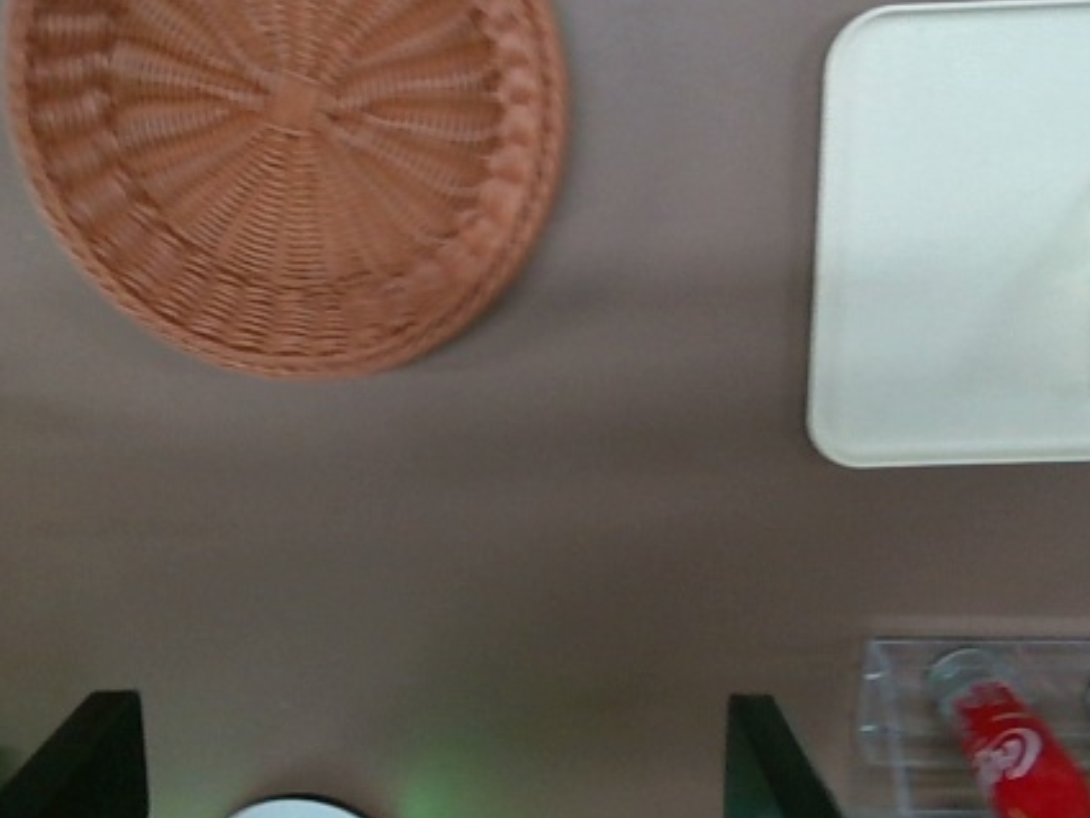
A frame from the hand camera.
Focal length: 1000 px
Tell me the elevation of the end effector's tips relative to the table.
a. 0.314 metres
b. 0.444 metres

b. 0.444 metres

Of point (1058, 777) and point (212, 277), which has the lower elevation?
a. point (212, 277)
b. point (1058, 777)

a. point (212, 277)

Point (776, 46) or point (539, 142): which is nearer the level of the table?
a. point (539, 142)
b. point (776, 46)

b. point (776, 46)

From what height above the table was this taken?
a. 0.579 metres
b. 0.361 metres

a. 0.579 metres

